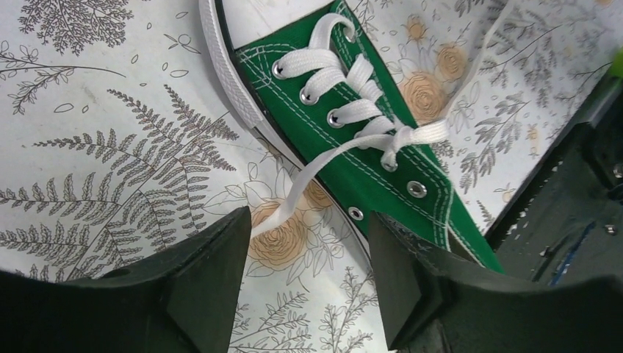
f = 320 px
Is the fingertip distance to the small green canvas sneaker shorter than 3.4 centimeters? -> no
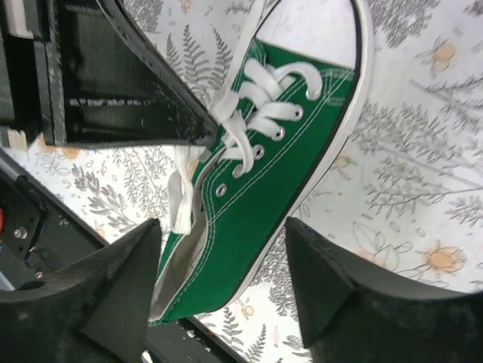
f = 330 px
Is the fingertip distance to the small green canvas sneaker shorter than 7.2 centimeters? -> no
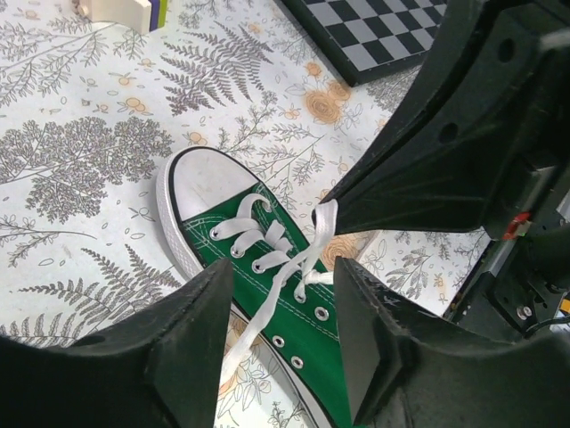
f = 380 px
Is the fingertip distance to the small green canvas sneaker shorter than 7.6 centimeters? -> no
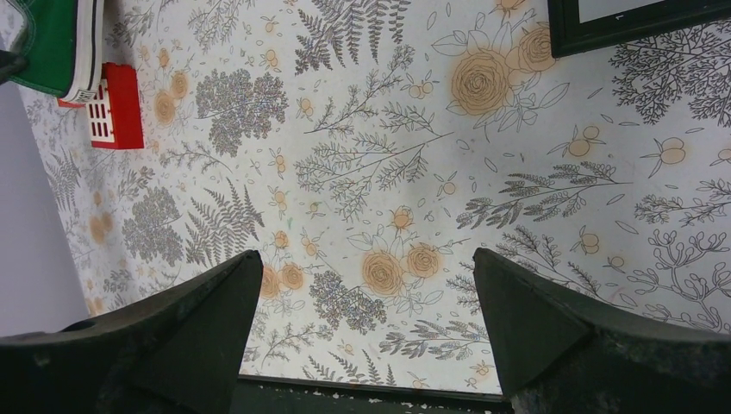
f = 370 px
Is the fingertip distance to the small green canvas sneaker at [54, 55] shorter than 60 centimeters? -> yes
